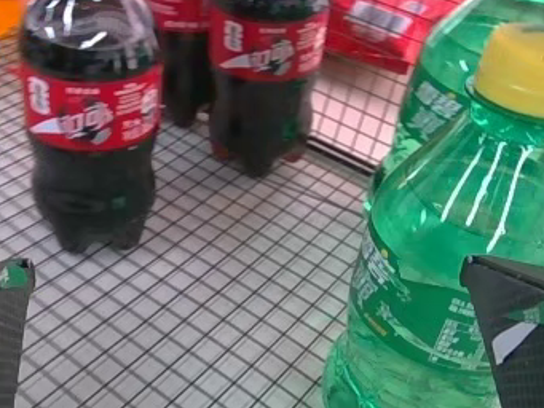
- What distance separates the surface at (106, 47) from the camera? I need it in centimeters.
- It's 25.3cm away.
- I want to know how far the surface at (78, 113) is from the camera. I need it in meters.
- 0.259m from the camera.
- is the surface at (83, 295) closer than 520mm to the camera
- Yes
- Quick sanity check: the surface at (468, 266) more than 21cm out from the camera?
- No
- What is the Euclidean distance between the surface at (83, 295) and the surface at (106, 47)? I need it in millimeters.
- It comes to 116mm.
